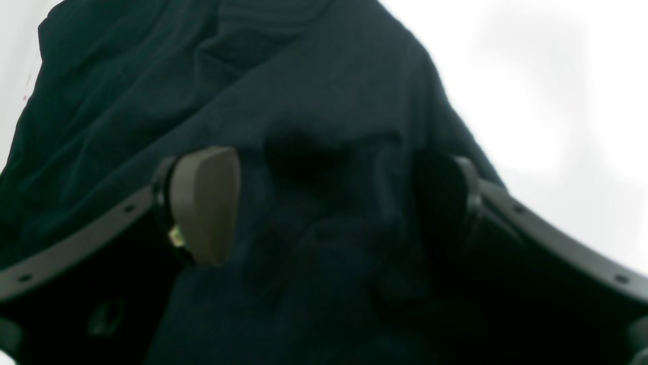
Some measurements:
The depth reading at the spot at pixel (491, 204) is 6.7cm.
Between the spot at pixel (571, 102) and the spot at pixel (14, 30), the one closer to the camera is the spot at pixel (571, 102).
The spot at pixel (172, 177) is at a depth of 7.0cm.
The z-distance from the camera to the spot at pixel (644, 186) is 7.9cm.
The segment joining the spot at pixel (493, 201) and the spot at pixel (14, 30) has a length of 60.0cm.
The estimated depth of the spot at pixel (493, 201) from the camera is 6.7cm.
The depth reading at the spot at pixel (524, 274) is 6.1cm.
